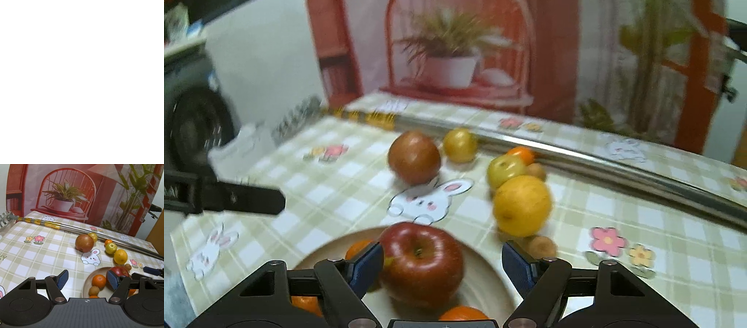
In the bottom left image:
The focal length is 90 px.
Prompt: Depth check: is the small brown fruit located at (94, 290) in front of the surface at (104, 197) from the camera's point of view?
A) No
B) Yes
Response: B) Yes

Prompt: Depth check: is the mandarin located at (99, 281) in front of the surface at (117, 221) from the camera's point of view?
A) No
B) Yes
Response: B) Yes

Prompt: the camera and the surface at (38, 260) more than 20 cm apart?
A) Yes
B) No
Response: A) Yes

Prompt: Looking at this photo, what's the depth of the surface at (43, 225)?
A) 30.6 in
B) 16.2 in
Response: B) 16.2 in

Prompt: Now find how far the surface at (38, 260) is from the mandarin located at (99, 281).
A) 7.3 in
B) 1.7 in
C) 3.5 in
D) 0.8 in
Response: A) 7.3 in

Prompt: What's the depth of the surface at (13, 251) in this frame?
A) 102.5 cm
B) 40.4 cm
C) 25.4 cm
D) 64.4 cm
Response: C) 25.4 cm

